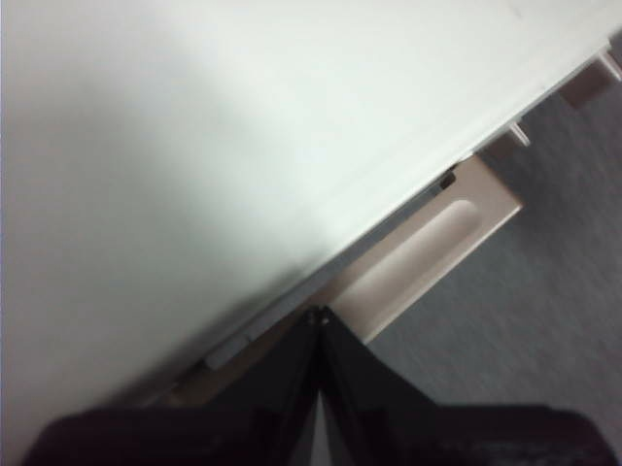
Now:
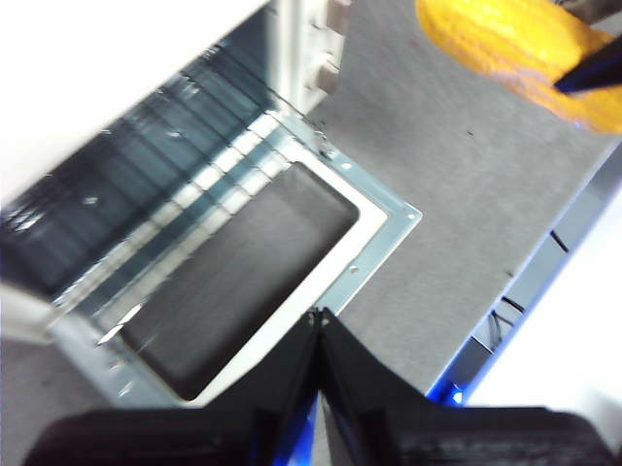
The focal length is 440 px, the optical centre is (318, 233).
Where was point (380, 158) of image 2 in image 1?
[520, 240]
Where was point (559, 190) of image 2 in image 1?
out of view
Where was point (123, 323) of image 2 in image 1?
hidden
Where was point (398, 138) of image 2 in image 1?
[545, 216]
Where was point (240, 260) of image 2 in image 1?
hidden
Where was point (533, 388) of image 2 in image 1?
out of view
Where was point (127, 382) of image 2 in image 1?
out of view
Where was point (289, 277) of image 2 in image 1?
hidden
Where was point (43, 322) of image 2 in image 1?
hidden
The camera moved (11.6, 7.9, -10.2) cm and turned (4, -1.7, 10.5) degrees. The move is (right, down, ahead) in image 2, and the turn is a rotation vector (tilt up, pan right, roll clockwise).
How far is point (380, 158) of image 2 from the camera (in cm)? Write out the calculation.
In image 1: (520, 240)
Lens distortion: small
Without the rotation = (520, 240) rotated by (-4, 1.7, -10.5) degrees = (537, 232)
Shift in x = 537 - 380 = 157 px
Pixels from centre = 537 - 318 = 219 px
Depth = (focal length * move right - pixels from centre * move ahead) / shift = (440 * 11.6 - 219 * (-10.2)) / 157 = (5104 - (-2233.8)) / 157 = 7337.8 / 157 = 46.7 cm
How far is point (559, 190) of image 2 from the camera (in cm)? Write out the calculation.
In image 1: out of view, so can't triangulate
Estimated depth ≈ 47.4 cm
